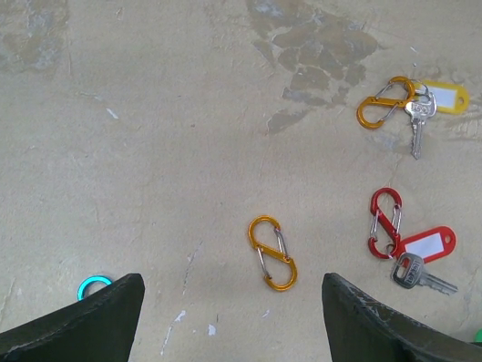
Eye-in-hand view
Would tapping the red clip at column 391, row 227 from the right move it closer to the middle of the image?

yes

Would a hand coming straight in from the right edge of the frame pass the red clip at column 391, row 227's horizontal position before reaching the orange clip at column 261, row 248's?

yes

